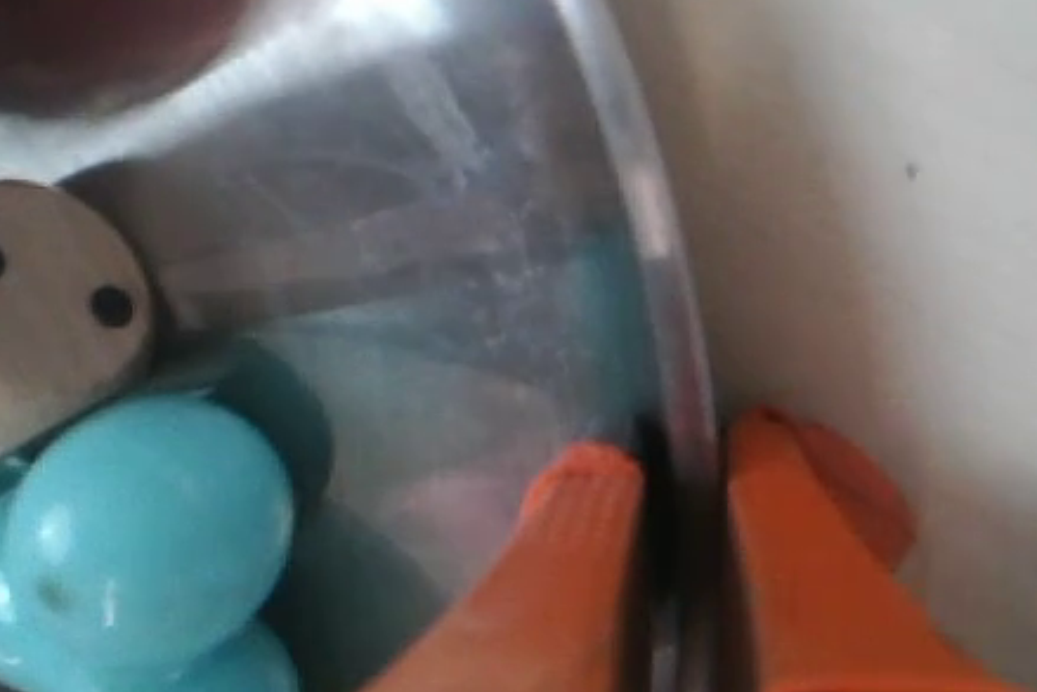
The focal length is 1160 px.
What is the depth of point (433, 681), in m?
0.072
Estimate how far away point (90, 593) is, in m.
0.114
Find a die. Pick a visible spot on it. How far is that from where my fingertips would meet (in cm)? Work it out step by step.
Where the fingertips would meet: pixel (681, 509), depth ≈ 12.0 cm
Die: pixel (29, 305), depth ≈ 12.6 cm
Forward = object depth - fingertip depth = 12.6 - 12.0 = 0.6 cm
Right of the fingertips ≈ -7.0 cm
Down from the fingertips ≈ -2.1 cm
Straight-line distance = √(forward² + right² + down²) = √(0.6² + (-7.0)² + (-2.1)²) = 7.3 cm
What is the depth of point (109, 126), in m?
0.132
